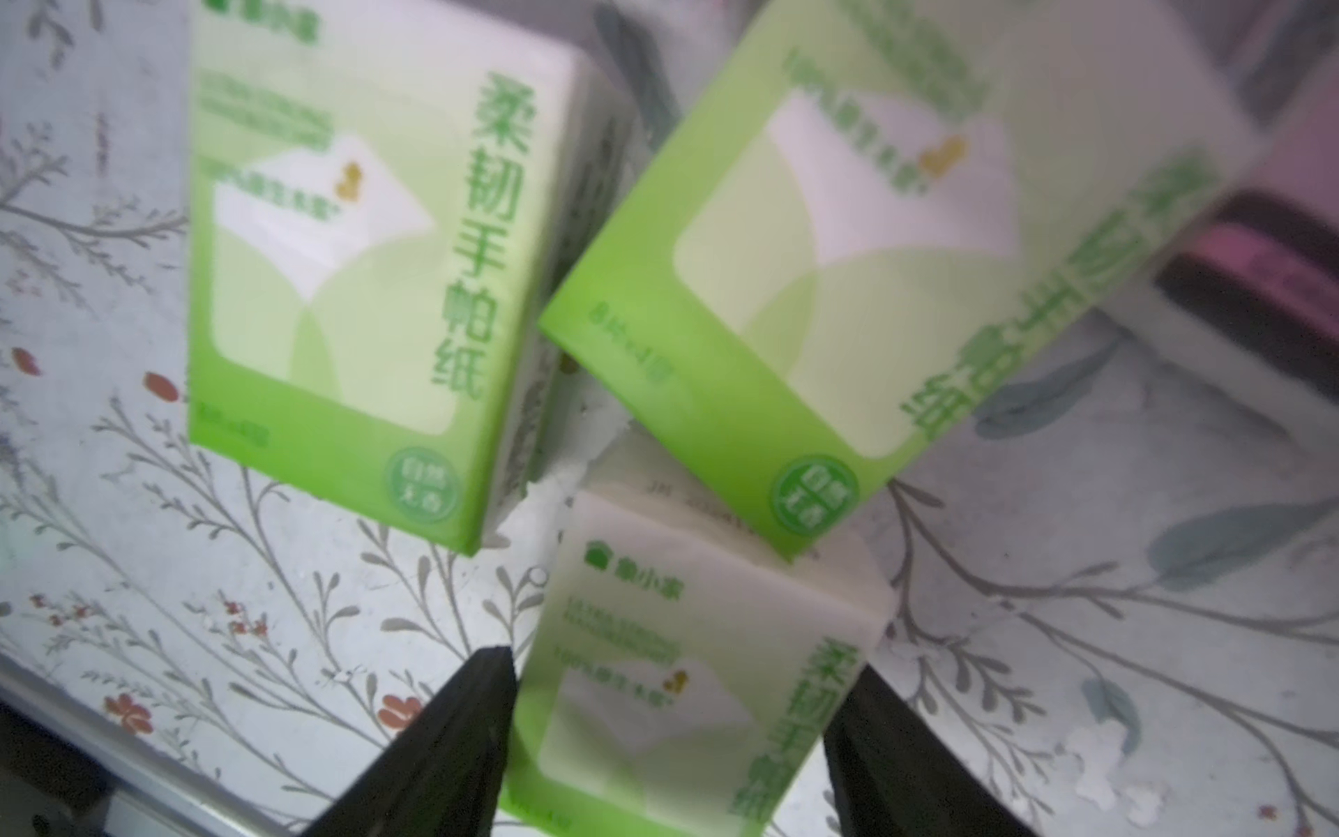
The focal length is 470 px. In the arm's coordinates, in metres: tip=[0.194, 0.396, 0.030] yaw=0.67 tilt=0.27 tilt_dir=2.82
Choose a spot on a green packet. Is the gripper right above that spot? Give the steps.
Green packet: at (689, 682)
Spot straight below the gripper: (666, 678)
Error right in the picture ≈ 0.006 m
Error up in the picture ≈ 0.013 m
Picture right, in the arm's axes = (cos(yaw), sin(yaw)) = (cos(0.67), sin(0.67)) = (0.784, 0.621)
Picture up, in the arm's axes = (-sin(yaw), cos(yaw)) = (-0.621, 0.784)
Move = error right × picture right + error up × picture up = 0.006 × (0.784, 0.621) + 0.013 × (-0.621, 0.784) = (-0.003, 0.014) m
Target = tip + move = (0.194, 0.396) + (-0.003, 0.014) = (0.191, 0.410) m
Distance to move = √((-0.003)² + 0.014²) = 0.014 m
Lined up (within 0.02 m)? 0.014 < 0.02, so yes
